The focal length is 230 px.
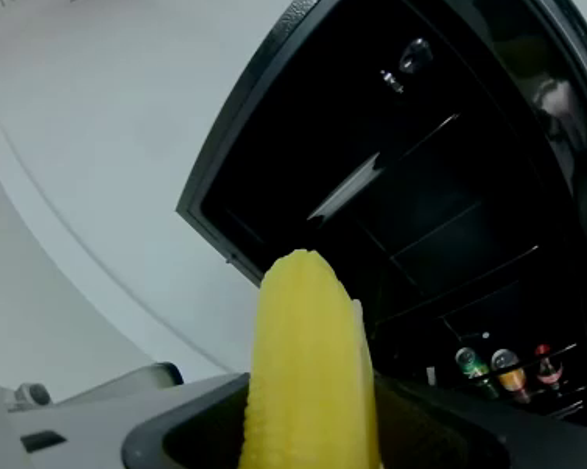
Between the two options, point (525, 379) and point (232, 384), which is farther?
point (525, 379)

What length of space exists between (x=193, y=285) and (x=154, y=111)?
24.05 inches

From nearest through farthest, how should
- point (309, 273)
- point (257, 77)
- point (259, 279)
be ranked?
point (309, 273) < point (257, 77) < point (259, 279)

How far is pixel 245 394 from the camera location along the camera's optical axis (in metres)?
0.075

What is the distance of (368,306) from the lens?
1.375 ft

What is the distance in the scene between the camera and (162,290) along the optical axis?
63.6 cm

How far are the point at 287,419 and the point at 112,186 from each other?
85.4 centimetres

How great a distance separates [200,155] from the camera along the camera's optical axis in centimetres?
27.4

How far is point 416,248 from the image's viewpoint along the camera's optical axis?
0.515 meters

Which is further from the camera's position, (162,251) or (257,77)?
(162,251)

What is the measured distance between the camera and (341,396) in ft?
0.238

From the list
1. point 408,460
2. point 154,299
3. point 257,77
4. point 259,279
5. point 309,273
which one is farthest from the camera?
point 154,299

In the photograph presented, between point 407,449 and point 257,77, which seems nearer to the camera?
point 407,449

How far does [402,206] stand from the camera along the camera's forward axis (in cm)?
48.9

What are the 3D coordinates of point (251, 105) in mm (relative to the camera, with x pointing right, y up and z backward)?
(-43, 127, -221)

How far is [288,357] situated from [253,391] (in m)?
0.019

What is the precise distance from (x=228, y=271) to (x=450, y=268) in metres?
0.620

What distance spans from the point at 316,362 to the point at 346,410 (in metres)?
0.021

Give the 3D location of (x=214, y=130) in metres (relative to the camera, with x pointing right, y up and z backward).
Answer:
(-0.088, 0.115, -0.250)

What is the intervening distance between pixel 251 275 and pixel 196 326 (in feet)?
1.414

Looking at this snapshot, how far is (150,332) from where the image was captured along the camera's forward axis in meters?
0.588

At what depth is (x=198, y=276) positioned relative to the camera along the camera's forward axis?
68.2 cm

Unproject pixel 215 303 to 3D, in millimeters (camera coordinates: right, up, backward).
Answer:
(-237, -201, -678)
